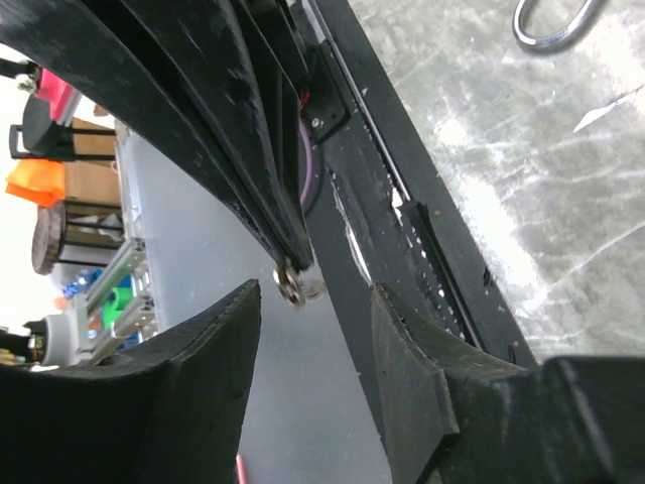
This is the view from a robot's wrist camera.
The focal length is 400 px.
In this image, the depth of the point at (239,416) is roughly 11.4 cm.
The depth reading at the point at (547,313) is 28.4 cm.
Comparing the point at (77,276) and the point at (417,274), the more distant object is the point at (77,276).
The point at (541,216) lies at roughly 29.4 cm from the camera.
